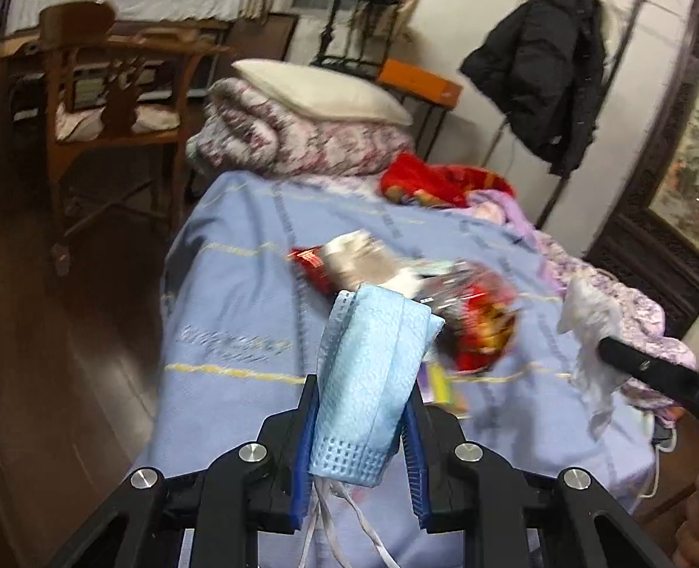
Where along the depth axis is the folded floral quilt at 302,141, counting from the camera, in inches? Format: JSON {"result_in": 38.6}
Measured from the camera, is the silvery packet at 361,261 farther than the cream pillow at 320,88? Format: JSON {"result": false}
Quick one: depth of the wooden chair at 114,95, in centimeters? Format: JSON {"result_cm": 66.2}
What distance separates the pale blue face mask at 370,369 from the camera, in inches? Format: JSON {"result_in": 4.0}
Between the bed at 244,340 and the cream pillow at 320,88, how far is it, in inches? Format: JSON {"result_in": 41.4}
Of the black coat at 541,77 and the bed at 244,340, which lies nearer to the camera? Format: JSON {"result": "bed"}
